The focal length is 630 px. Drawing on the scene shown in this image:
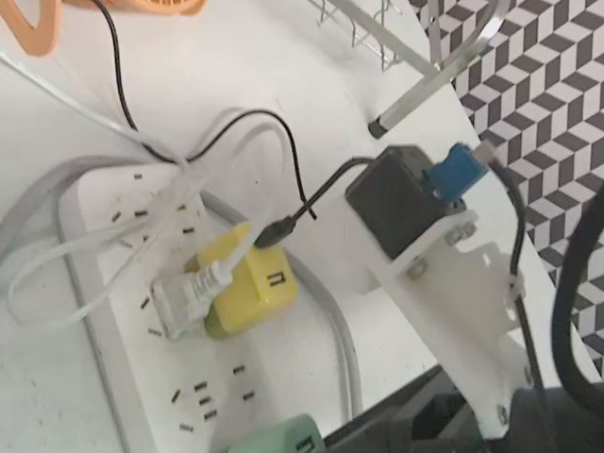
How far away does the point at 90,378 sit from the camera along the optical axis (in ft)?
0.998

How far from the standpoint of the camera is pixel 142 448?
299mm

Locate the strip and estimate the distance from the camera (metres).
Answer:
(176, 363), 0.325 metres

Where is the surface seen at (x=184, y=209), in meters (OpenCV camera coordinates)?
(-0.068, -0.010, 0.358)

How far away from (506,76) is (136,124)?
2.010ft

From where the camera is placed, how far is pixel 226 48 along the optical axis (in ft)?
1.597

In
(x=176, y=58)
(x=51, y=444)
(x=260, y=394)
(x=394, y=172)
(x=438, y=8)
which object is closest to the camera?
(x=394, y=172)

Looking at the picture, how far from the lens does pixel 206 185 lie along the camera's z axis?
0.410 meters

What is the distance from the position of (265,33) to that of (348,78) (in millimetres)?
109

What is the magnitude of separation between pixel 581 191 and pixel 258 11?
491 millimetres

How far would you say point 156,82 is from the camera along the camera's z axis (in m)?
0.413

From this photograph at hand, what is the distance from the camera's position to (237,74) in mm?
484

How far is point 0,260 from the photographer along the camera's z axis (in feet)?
0.947

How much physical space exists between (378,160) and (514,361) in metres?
0.075

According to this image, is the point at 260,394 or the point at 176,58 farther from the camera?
the point at 176,58

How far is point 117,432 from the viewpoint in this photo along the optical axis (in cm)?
30.5

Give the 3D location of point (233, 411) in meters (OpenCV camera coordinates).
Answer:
(-0.037, 0.085, 0.340)

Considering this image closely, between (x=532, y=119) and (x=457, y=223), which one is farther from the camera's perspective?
(x=532, y=119)
